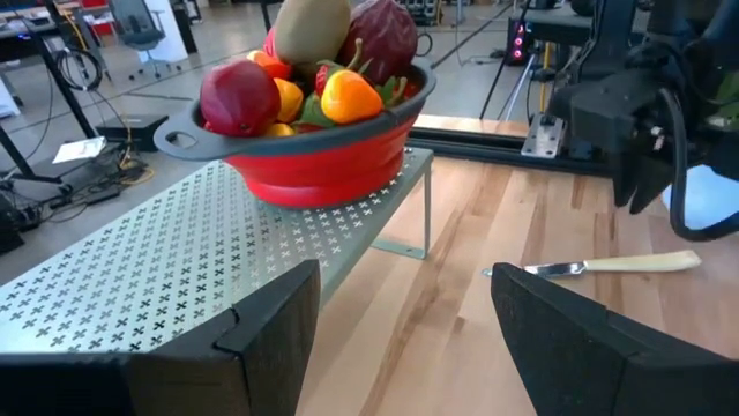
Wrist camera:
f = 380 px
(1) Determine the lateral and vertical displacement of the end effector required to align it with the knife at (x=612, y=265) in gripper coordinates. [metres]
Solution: 0.241 metres to the right, then 0.131 metres down
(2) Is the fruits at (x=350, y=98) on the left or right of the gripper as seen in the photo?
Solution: Left
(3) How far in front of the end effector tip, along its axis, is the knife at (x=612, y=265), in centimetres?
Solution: 25.2 centimetres
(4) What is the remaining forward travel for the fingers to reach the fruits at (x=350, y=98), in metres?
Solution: 0.130 metres
